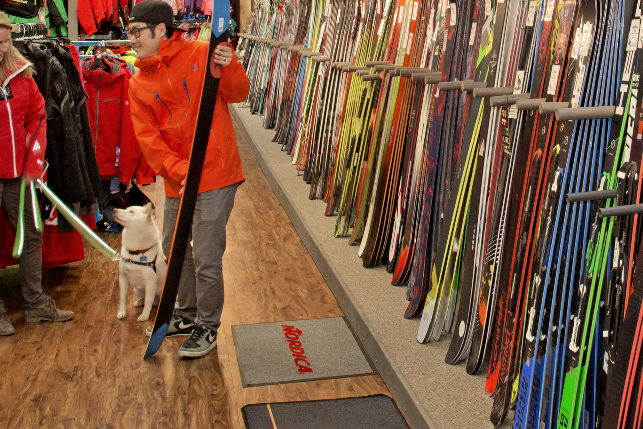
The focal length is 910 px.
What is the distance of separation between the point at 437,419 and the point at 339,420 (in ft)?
1.47

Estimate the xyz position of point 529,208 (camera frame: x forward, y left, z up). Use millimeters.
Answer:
(2940, -682, 19)

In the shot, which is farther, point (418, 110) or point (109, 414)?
point (418, 110)

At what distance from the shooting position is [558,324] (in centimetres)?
273

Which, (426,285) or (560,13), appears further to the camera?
(426,285)

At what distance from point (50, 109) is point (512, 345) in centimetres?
288

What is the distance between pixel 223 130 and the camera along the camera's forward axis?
387cm

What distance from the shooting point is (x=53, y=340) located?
426 centimetres

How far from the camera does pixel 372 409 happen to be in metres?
3.41

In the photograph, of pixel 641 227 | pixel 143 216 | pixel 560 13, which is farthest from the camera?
pixel 143 216

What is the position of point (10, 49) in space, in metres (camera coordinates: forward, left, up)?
(4.21, 1.37, 0.74)

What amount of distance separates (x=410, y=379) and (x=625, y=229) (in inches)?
43.9

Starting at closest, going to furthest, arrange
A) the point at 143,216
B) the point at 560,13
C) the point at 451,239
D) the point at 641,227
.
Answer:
the point at 641,227 → the point at 560,13 → the point at 451,239 → the point at 143,216

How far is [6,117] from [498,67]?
221 cm

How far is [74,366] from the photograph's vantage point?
394 centimetres

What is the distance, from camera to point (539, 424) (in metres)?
2.71

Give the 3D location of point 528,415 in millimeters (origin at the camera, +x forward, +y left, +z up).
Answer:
(2734, -626, -607)

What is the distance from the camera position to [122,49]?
715cm

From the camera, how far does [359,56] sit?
6.06 metres

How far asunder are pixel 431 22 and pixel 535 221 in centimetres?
191

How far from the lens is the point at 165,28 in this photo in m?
3.83

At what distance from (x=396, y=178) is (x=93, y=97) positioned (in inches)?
74.6

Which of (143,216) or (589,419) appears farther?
(143,216)
